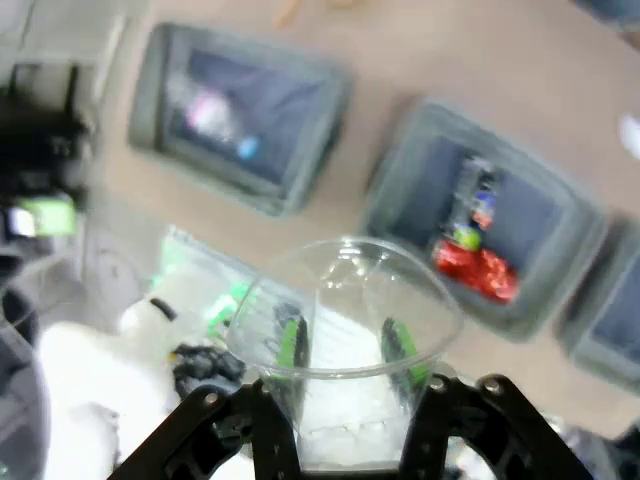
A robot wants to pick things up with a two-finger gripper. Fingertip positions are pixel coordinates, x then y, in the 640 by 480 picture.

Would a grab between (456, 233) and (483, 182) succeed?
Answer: No

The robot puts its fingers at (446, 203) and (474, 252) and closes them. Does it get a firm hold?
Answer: No

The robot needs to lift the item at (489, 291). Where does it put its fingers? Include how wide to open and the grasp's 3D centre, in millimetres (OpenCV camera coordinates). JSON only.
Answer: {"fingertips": [[441, 213], [488, 231]], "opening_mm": 69, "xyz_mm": [197, -35, 464]}

